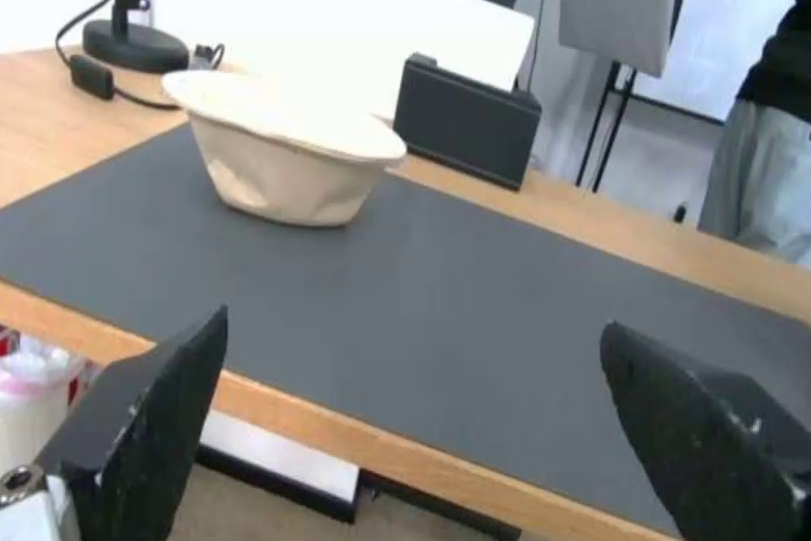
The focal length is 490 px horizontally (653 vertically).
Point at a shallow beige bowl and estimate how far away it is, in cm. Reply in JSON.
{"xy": [286, 160], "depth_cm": 39.3}
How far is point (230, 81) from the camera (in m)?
0.467
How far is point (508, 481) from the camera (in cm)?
29.3
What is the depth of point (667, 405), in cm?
10.3
